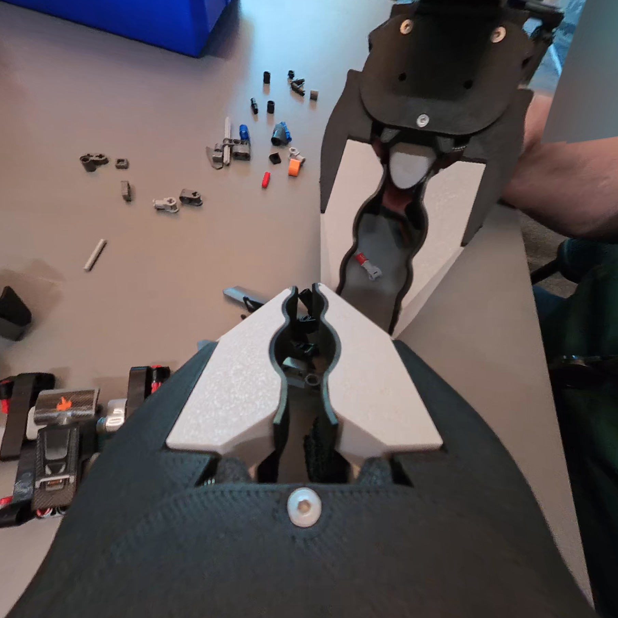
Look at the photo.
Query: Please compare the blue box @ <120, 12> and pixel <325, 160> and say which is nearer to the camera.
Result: Pixel <325, 160>
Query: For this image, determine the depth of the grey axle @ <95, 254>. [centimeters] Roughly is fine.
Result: 18 cm
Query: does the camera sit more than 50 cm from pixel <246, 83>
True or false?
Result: False
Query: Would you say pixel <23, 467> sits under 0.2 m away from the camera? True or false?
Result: True
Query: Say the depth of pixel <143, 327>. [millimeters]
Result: 167 mm
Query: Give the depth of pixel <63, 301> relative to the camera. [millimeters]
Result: 164 mm
